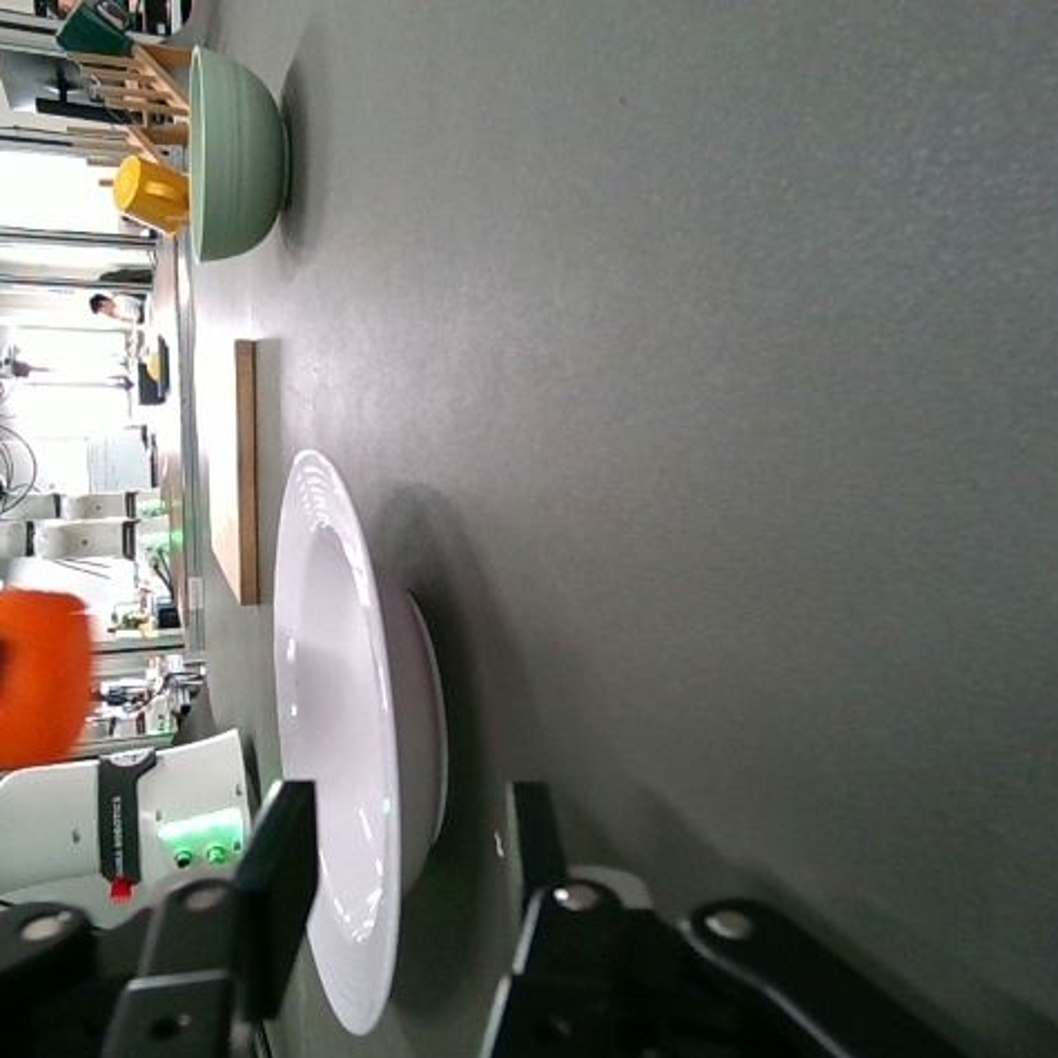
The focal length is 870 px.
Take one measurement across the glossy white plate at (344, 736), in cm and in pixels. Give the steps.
True span ≈ 16.1 cm
Opposite edges: (343, 484), (383, 1008)
Span in pixels = √((383 - 343)² + (1008 - 484)²) = 526 px
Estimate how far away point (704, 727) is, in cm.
16.2
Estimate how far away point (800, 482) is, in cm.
13.7
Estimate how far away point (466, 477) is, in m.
0.27
